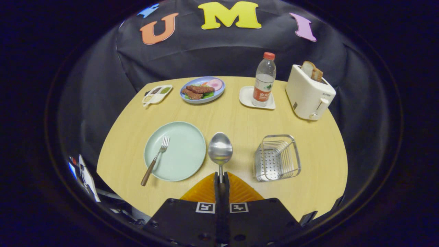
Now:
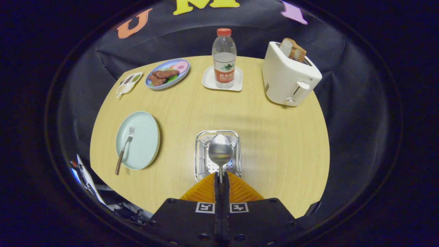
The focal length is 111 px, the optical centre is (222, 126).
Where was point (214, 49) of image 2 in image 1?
[258, 70]
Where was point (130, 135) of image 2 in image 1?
[164, 145]
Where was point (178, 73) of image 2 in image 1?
[214, 90]
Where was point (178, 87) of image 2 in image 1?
[216, 103]
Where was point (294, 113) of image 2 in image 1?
[317, 126]
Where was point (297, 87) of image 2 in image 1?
[320, 103]
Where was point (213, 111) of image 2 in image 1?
[254, 126]
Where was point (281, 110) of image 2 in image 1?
[307, 124]
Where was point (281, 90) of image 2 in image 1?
[307, 106]
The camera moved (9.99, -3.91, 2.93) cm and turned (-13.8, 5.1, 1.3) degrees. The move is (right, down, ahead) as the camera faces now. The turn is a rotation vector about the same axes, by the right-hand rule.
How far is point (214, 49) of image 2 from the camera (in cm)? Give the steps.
Match in image 1: (258, 70)
Lens distortion: too large to triangulate
Estimated depth ≈ 19.9 cm
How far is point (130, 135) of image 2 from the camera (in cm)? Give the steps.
Match in image 1: (164, 145)
Lens distortion: too large to triangulate
Estimated depth ≈ 28.1 cm
